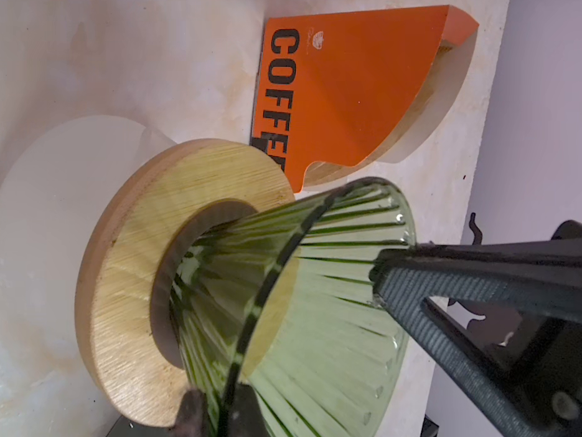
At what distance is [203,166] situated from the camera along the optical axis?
13.5 cm

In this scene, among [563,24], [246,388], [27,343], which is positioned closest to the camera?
[246,388]

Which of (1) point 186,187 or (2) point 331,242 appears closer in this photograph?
(1) point 186,187

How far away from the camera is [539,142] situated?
0.70 meters

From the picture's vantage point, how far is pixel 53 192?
18.8 centimetres

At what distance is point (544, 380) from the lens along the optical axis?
0.16 meters

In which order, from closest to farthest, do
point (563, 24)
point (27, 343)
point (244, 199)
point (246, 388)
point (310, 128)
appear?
1. point (246, 388)
2. point (244, 199)
3. point (27, 343)
4. point (310, 128)
5. point (563, 24)

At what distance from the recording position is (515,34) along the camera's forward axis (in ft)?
2.31

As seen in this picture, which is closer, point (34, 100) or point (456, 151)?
point (34, 100)

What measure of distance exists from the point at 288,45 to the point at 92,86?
12.9 centimetres

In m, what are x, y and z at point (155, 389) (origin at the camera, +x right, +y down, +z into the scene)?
(-0.047, 0.054, 0.141)

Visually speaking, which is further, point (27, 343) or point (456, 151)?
point (456, 151)

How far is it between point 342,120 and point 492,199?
0.57 m

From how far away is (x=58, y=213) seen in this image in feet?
0.63

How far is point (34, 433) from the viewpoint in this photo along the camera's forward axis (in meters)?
0.21

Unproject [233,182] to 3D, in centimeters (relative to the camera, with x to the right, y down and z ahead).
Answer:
(-2.1, -1.2, 14.8)

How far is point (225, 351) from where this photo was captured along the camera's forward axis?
9.2 centimetres

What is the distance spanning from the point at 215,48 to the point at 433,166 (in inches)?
15.09

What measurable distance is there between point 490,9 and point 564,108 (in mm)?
189

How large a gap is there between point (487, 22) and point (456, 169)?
18.5 centimetres

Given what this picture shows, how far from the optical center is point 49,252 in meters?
0.20

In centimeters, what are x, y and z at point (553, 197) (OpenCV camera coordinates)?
(37.5, -3.4, 69.7)
